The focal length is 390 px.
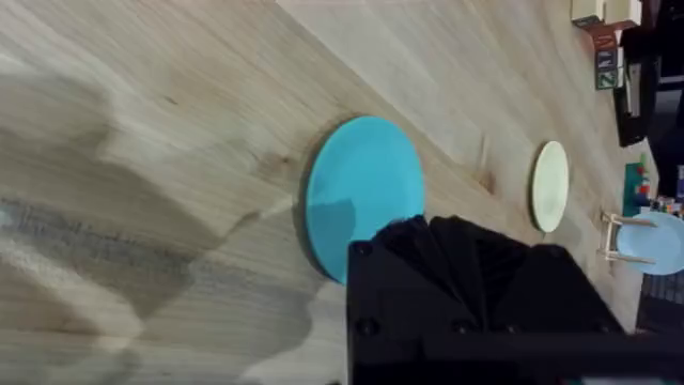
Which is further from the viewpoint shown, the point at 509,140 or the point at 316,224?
the point at 509,140

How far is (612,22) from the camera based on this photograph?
0.52 meters

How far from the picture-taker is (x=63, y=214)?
15.1 cm

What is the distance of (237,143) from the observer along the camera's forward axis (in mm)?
200

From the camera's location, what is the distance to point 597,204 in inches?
26.45

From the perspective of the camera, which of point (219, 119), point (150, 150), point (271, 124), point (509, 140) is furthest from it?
point (509, 140)

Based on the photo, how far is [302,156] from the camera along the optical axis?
229 millimetres

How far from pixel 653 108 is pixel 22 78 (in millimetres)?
867

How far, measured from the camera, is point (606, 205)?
2.336 ft

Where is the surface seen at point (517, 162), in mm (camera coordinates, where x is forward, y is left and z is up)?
(436, -200, 39)

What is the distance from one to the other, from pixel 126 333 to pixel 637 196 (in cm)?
98.2

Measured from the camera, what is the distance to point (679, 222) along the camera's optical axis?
694 millimetres

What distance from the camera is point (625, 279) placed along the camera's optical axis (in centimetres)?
87.9

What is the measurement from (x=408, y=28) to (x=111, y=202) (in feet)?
0.76

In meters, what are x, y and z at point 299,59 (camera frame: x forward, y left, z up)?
(0.223, 0.022, 0.079)

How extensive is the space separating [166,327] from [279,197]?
0.281 feet

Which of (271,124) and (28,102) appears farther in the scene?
(271,124)
